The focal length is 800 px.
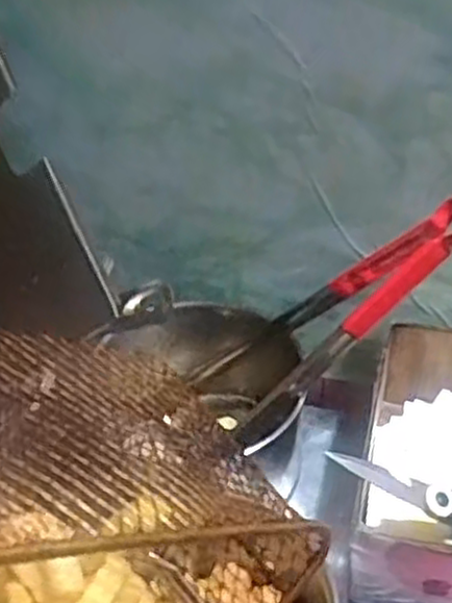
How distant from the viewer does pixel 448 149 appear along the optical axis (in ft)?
1.875

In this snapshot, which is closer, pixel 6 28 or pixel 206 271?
pixel 6 28

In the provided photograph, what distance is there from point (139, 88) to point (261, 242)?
0.146 metres

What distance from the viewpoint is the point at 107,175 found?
664mm

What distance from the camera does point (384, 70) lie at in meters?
0.558

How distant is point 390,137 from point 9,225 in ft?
0.970

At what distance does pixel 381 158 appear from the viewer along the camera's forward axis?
59.2 centimetres

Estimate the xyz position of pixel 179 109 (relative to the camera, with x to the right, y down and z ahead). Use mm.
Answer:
(-31, -136, 613)

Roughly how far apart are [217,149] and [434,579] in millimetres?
351

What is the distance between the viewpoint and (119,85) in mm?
611

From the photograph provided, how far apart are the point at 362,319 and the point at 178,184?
187 millimetres

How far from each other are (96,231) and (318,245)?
19.0 cm

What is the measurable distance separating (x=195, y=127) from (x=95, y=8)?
99mm

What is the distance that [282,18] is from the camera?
554mm

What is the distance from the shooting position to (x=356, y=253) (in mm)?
639

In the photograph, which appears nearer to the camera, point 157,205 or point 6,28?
point 6,28

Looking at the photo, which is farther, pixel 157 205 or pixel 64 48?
pixel 157 205

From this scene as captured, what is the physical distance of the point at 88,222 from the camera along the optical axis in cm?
70.1

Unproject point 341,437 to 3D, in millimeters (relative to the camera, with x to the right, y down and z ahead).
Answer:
(104, 124, 712)

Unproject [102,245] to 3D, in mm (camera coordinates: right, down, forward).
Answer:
(-102, -45, 710)

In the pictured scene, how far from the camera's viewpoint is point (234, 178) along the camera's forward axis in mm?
633
